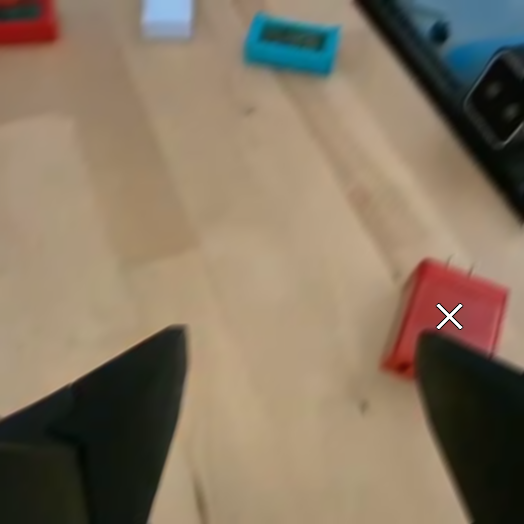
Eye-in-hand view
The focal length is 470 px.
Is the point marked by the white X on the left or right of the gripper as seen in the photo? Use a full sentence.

Aligning the TCP with the point marked by the white X requires a shift to the right.

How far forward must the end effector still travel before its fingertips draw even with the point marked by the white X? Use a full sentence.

The forward offset of the point marked by the white X from the gripper's fingertips along the approach axis is 107 mm.

